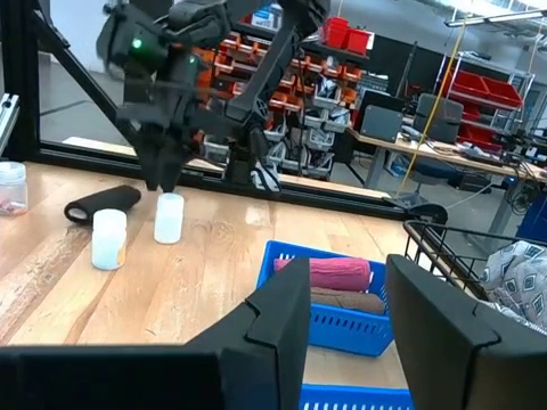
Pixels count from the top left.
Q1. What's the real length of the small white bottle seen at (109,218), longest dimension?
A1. ~0.067 metres

